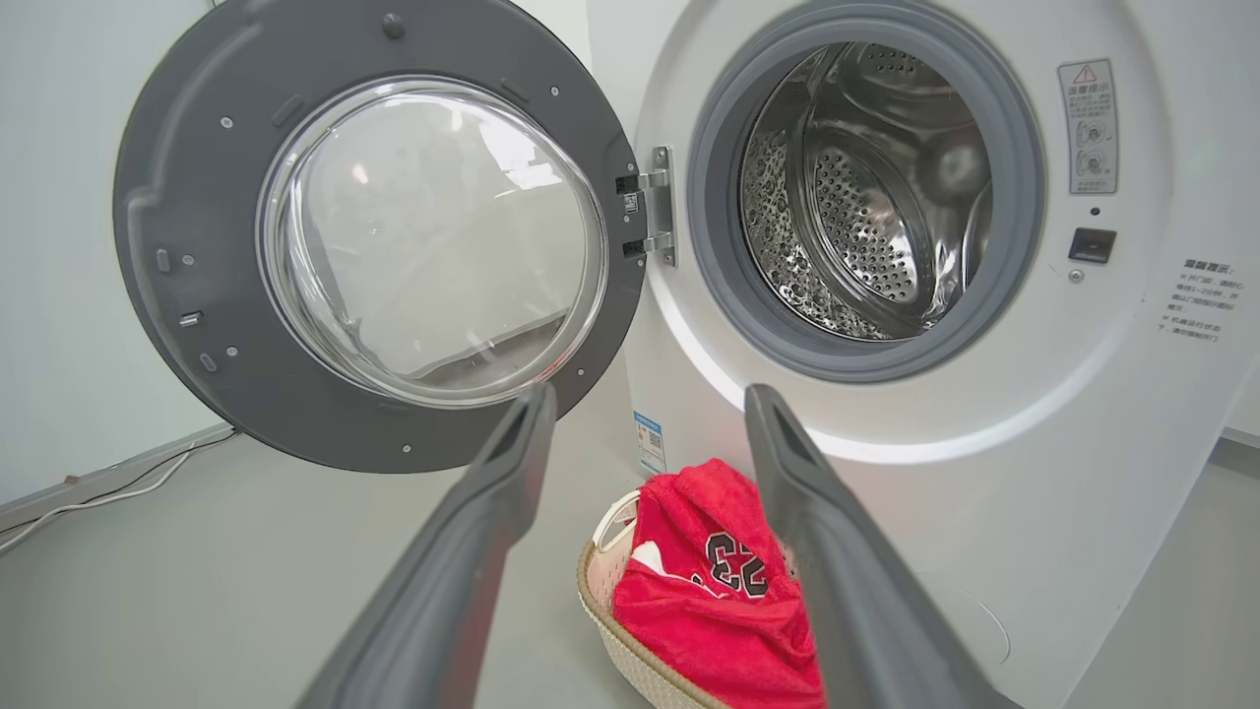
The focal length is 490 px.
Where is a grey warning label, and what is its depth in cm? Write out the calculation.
Location: (1087, 126)
Endpoints: (1084, 61), (1097, 194)
Span in pixels = √((1097 − 1084)² + (194 − 61)²) = 134 px
Real span ≈ 8.2 cm
Distance from the camera = focal length × real span / span in pixels = 490 × 8.2 / 134 = 30.0 cm
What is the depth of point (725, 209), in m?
0.57
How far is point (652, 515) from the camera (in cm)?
60.2
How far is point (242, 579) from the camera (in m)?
0.73
